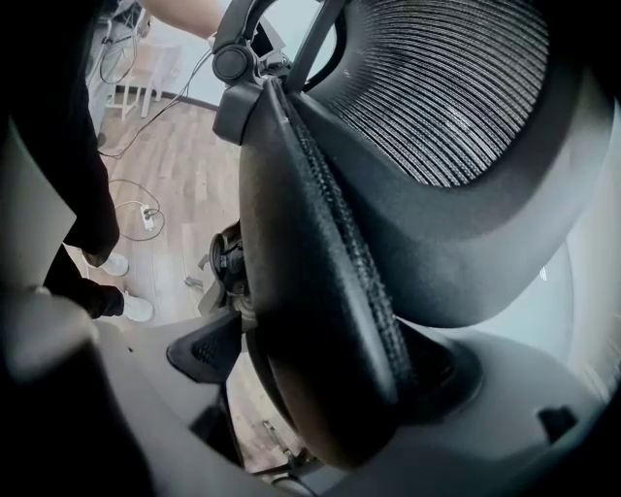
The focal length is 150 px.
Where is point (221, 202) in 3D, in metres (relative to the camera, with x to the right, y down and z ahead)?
(-0.720, -0.349, 1.037)

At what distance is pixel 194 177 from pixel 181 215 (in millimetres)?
392

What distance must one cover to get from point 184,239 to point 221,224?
0.28m

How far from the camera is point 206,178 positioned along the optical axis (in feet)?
3.30

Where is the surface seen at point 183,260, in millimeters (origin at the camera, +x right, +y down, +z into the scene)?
(-760, 86, 704)

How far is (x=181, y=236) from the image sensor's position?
0.74 meters

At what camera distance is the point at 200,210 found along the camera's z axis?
2.912ft

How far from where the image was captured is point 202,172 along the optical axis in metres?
0.99

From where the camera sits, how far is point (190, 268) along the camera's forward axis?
71.8 centimetres

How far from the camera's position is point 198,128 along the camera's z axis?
1092 mm

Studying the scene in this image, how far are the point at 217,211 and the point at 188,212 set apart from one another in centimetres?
21.5

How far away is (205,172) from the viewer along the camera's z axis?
1.01m

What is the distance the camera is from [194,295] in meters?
0.68

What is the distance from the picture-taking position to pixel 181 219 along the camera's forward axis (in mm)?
768

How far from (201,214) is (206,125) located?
1.28 m

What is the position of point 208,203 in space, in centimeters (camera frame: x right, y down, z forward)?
(-78.2, -32.2, 94.7)
